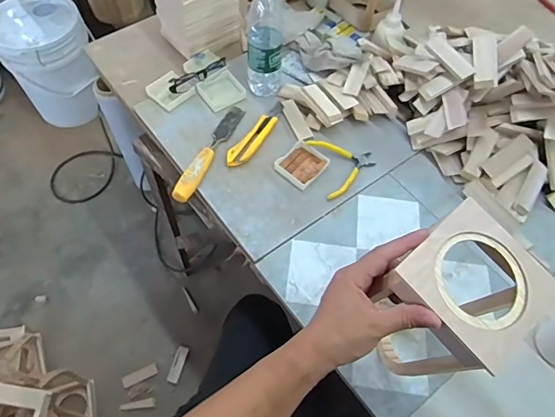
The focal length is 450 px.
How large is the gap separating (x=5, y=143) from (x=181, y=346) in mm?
1064

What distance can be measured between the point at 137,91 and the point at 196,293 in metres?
0.712

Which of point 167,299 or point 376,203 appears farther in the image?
point 167,299

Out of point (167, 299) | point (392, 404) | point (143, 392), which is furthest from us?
point (167, 299)

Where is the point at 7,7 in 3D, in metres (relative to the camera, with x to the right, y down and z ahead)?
(-0.920, -0.684, 1.503)

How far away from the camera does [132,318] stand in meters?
1.380

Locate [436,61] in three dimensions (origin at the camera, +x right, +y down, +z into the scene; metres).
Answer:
(0.276, -0.255, 0.778)

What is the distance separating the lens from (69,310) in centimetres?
137.2

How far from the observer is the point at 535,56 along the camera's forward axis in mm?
746

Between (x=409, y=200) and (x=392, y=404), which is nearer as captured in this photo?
(x=392, y=404)

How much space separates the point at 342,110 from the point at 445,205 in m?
0.249

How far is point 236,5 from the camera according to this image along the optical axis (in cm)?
89.6

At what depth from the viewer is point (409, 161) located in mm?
823

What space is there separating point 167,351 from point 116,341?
0.179 metres

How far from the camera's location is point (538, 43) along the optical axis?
2.550 ft

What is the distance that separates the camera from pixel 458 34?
0.829m

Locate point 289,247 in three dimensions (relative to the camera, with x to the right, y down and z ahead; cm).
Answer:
(1.9, 6.3, 72.4)

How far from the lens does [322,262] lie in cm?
71.2

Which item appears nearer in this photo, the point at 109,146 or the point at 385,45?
the point at 385,45

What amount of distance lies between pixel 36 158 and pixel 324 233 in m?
1.345

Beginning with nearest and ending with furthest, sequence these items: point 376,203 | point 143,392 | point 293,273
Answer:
1. point 293,273
2. point 376,203
3. point 143,392

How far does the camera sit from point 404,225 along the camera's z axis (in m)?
0.753

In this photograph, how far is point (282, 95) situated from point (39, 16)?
1099 millimetres
